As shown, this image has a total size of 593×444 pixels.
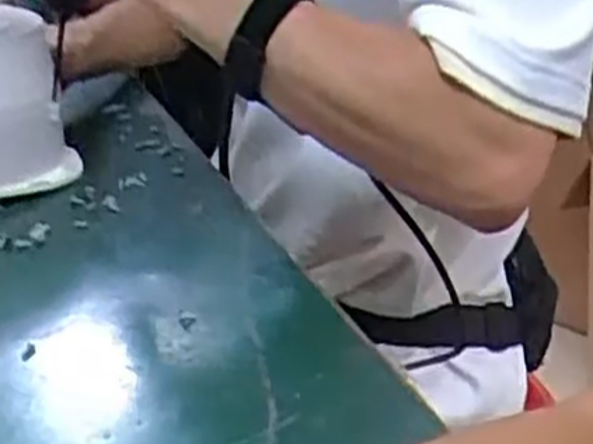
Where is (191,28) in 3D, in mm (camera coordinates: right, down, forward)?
(-58, -107, 575)

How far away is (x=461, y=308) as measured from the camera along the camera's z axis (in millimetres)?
731

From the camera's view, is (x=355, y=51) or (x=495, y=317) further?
(x=495, y=317)

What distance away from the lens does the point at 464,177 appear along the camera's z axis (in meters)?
0.529

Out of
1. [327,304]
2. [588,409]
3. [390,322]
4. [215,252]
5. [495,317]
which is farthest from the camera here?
[495,317]

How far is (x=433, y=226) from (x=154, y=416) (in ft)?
0.867

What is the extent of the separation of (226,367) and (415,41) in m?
0.192

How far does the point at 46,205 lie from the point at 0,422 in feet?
0.731

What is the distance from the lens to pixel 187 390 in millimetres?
457

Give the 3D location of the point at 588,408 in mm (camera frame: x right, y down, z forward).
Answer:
(73, 46, 252)

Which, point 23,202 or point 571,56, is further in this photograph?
point 23,202

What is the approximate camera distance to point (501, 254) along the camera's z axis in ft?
2.400

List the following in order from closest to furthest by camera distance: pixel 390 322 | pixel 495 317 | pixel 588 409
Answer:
pixel 588 409 < pixel 390 322 < pixel 495 317

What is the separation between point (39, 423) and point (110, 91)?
413 millimetres

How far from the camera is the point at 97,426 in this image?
0.434 m

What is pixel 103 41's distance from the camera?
75.1 centimetres

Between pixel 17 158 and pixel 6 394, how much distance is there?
0.782 ft

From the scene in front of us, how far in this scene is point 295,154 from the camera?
2.214ft

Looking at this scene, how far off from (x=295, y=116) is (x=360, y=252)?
0.487ft

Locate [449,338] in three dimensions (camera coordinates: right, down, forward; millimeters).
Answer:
(110, 84, 734)

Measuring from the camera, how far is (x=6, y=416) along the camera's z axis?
1.461 feet

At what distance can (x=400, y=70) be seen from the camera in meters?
0.517

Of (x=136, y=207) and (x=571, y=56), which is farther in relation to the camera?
(x=136, y=207)
